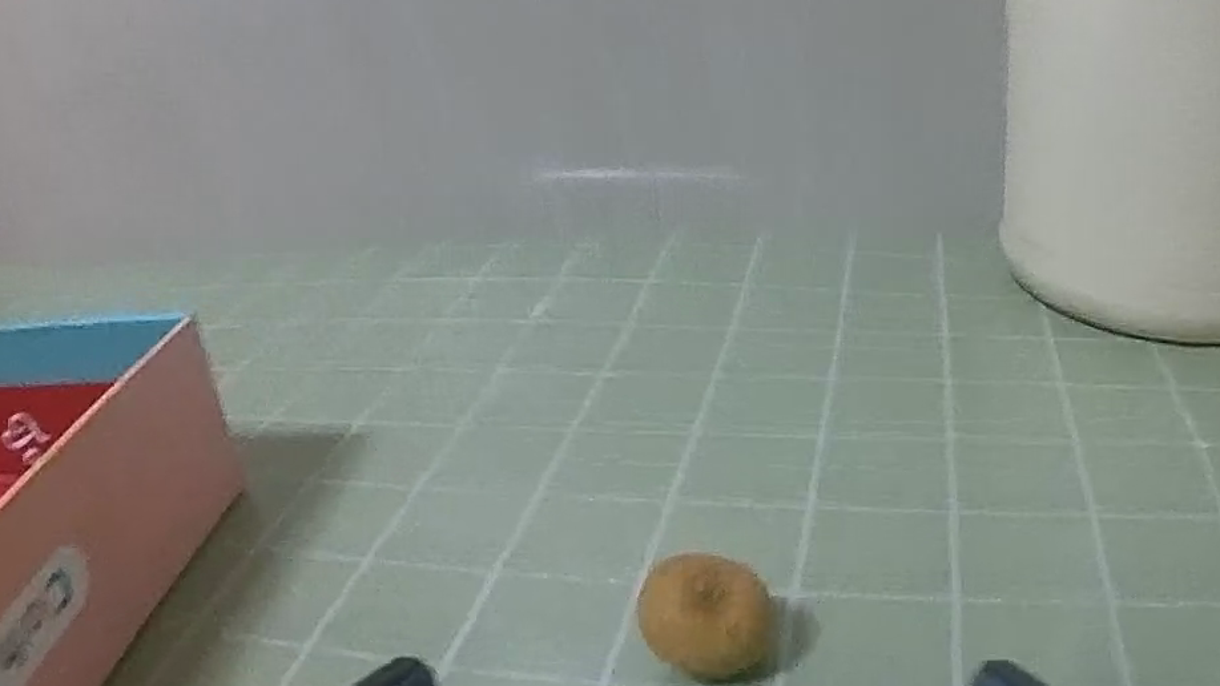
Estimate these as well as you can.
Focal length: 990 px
If the photo were rotated 180 degrees, which side of the small round tan fruit located at (703, 617) would the tall cream jug be on, right or left? Left.
Which is safer from a crop that removes the top part of the photo, the small round tan fruit located at (703, 617) or the tall cream jug? The small round tan fruit.
Measuring horizontal pixel position from the image's left edge, is the tall cream jug farther from that edge than the small round tan fruit located at (703, 617)? Yes.
If you read the image row by row starting at the bottom edge, which of the tall cream jug or the small round tan fruit located at (703, 617) comes up first? The small round tan fruit.
If I poke the open cardboard box located at (68, 521) on its right side, will it slide toward the centre of the photo? No.
